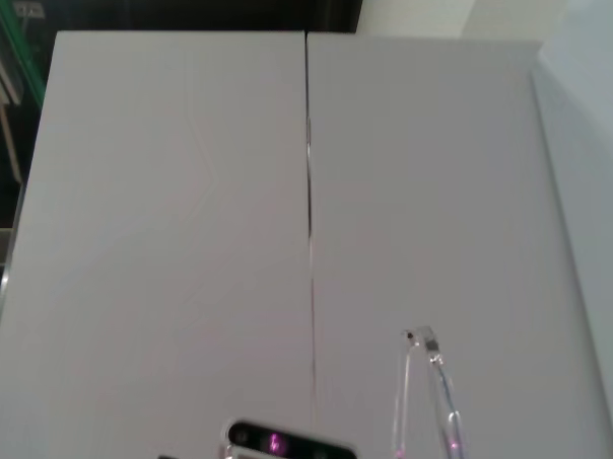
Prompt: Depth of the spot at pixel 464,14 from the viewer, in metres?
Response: I'd say 1.418 m.

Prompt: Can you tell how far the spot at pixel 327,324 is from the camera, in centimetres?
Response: Approximately 80.2 cm.

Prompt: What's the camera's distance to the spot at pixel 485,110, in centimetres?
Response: Roughly 91.0 cm.

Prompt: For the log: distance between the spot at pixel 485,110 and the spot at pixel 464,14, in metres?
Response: They're about 0.608 m apart.

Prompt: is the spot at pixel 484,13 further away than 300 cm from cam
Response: No.

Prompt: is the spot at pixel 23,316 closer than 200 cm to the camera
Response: Yes.

